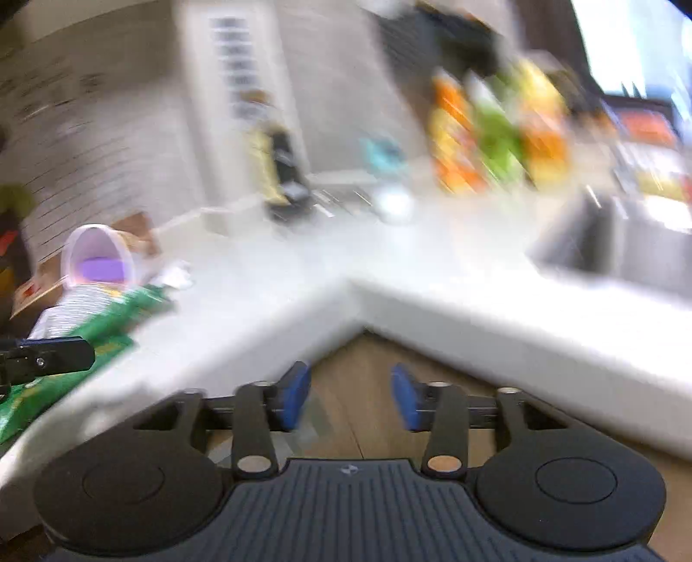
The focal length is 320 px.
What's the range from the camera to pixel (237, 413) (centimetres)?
8 centimetres.
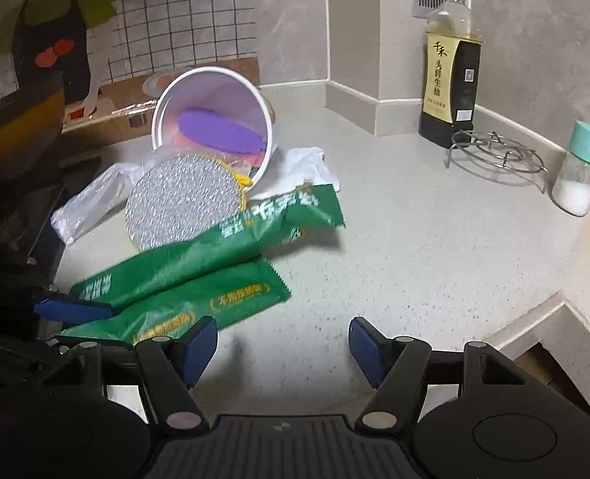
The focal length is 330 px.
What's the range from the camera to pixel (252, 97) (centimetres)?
30 centimetres.
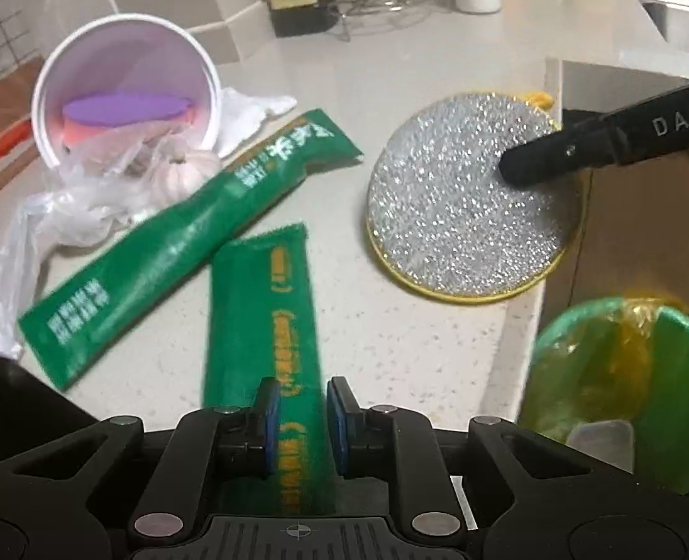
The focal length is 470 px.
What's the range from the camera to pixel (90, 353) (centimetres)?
22 centimetres.
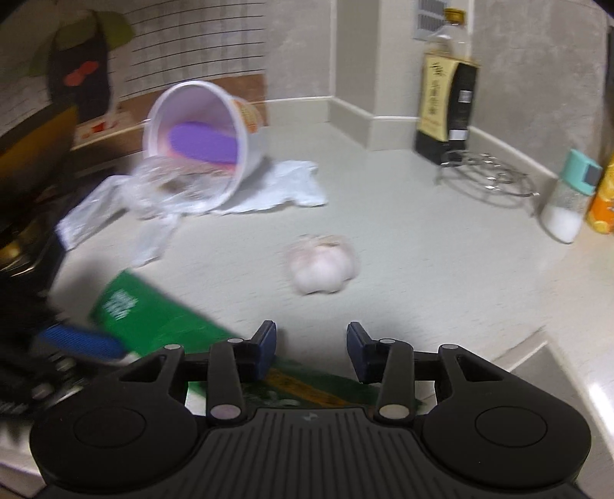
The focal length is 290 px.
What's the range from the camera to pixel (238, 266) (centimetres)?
24 centimetres.
